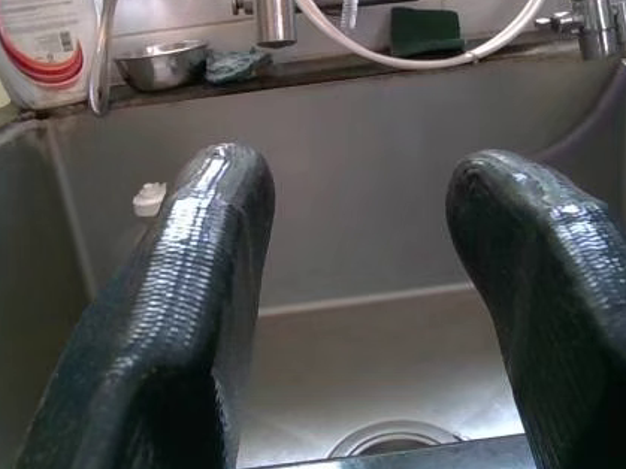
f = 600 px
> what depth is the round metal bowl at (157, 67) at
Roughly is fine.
It's about 50 centimetres away.
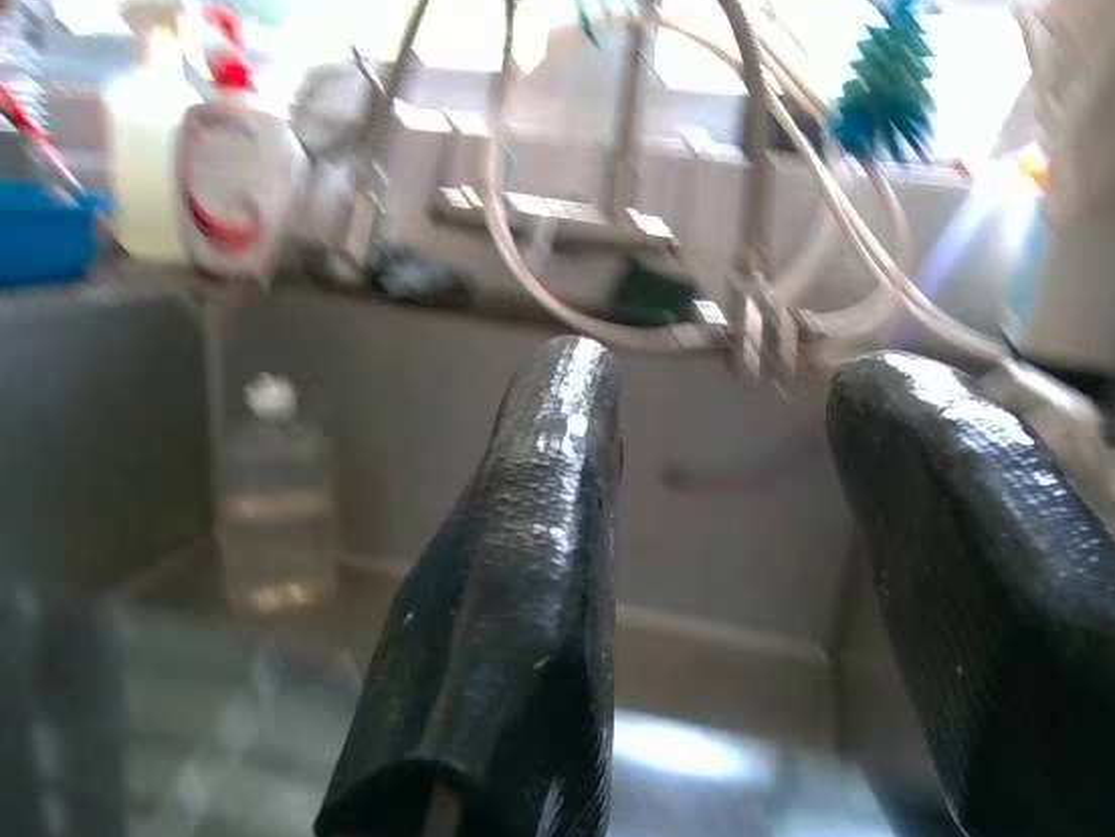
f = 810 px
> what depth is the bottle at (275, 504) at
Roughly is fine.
It's about 58 centimetres away.
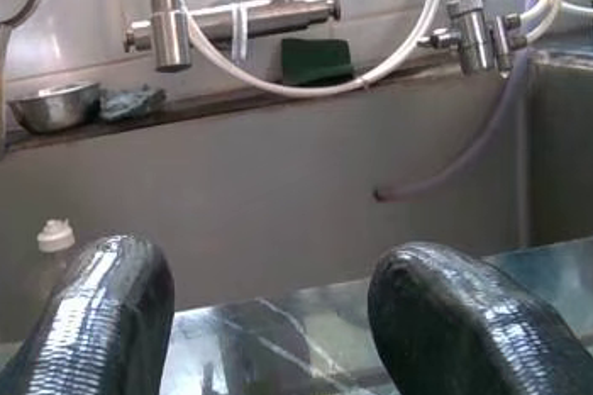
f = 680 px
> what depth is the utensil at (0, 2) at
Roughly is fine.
It's about 59 centimetres away.
